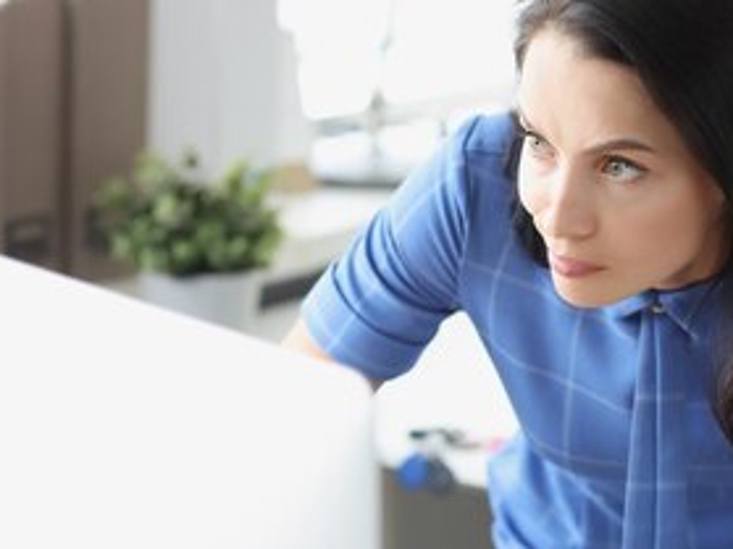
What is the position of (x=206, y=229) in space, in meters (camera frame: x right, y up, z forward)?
(-0.17, 0.05, 2.47)

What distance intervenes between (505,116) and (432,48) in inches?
67.1

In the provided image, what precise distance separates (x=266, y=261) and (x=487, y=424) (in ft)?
1.90

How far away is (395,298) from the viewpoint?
54.3 inches

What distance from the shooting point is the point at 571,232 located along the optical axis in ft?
3.70

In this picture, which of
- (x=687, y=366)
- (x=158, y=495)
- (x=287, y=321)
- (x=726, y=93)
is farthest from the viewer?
(x=287, y=321)

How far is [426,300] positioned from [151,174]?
113 centimetres

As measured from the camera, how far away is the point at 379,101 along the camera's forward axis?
2988mm

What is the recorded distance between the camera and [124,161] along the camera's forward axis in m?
2.65

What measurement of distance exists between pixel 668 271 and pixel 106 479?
58 cm

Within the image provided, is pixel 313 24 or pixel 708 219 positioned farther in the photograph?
pixel 313 24

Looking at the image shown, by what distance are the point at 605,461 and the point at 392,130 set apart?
168 cm

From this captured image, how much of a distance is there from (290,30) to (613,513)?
154cm

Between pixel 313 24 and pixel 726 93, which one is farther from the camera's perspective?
pixel 313 24

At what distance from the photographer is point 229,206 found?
2510 mm

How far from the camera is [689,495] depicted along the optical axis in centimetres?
137

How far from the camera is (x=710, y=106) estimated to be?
109 centimetres

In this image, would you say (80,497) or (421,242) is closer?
(80,497)

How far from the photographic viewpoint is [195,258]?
2.49 m

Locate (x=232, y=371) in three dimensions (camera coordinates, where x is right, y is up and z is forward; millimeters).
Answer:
(-38, -27, 646)

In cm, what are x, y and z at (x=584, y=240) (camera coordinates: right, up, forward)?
(11, 2, 113)

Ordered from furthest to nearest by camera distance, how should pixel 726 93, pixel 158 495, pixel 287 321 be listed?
pixel 287 321
pixel 726 93
pixel 158 495

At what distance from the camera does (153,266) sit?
247 cm
